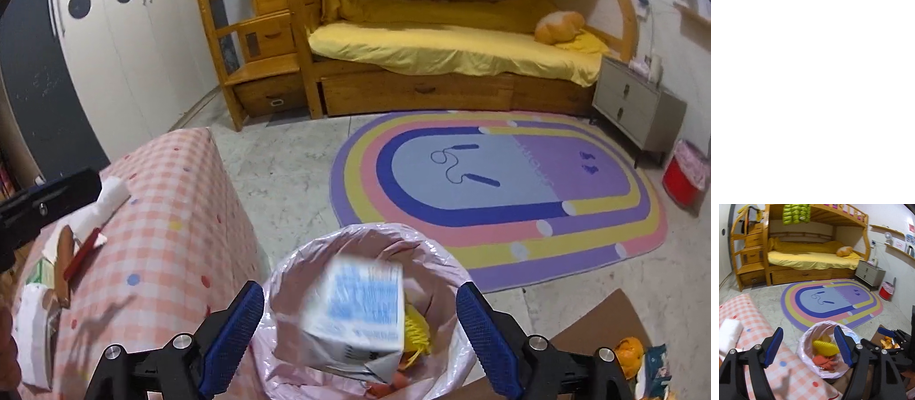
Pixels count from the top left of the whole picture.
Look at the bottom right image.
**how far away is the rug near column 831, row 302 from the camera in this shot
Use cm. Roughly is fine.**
About 105 cm.

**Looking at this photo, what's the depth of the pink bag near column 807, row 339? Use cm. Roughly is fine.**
Approximately 39 cm.

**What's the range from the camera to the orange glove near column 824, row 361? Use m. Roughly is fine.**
Roughly 0.45 m.

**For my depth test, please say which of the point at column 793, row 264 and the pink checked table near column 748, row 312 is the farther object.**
The point at column 793, row 264 is deeper.

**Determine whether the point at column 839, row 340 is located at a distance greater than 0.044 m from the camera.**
yes

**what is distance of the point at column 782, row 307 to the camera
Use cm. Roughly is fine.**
87 cm from the camera.

